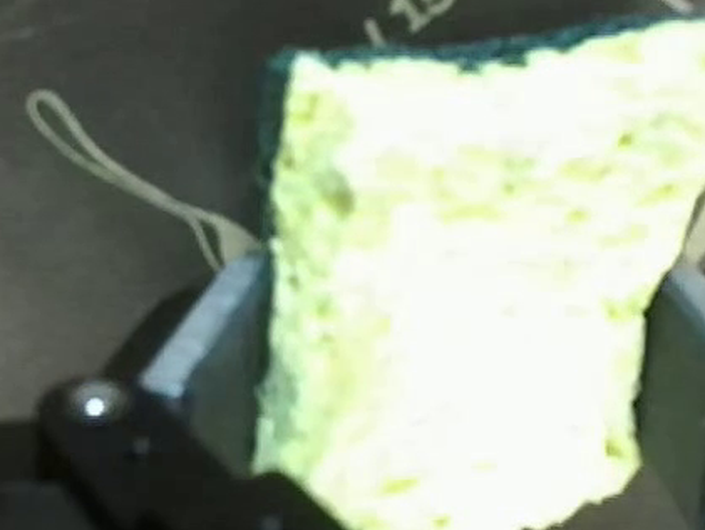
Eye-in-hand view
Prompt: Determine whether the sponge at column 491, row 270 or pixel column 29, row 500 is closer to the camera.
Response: That would be pixel column 29, row 500.

